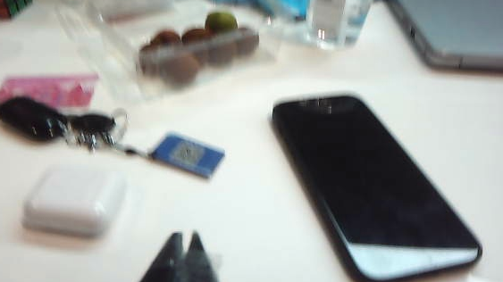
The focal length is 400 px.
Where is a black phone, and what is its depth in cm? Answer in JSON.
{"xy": [368, 184], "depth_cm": 27.2}
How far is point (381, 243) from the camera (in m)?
0.236
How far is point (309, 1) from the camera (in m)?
0.442
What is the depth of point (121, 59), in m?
0.420
